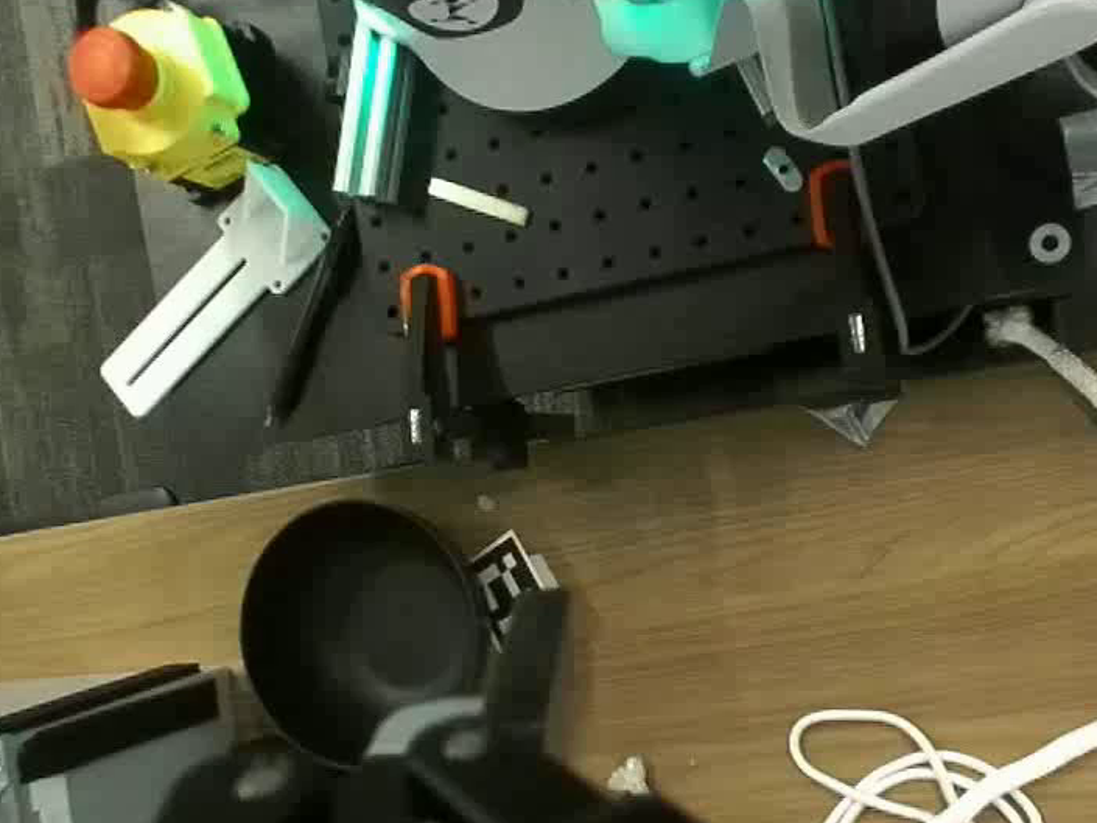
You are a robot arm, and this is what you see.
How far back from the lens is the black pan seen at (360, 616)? about 78.6 cm
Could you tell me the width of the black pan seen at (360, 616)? about 15.4 cm
